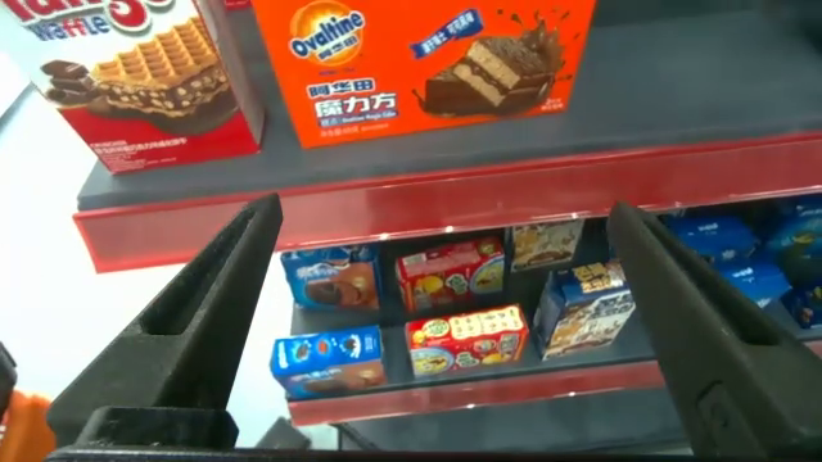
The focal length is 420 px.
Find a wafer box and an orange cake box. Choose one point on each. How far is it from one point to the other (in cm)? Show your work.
Wafer box: pixel (141, 77), depth ~ 22.5 cm
Orange cake box: pixel (424, 64), depth ~ 23.6 cm
Offset in the image plane ~ 15.3 cm
Depth offset = 23.6 - 22.5 = 1.1 cm
Distance = sqrt(offset in the image plane**2 + depth offset**2) = sqrt(15.3**2 + 1.1**2) = 15.3 cm
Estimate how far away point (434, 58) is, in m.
0.233
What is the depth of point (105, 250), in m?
0.267
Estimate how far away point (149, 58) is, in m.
0.218
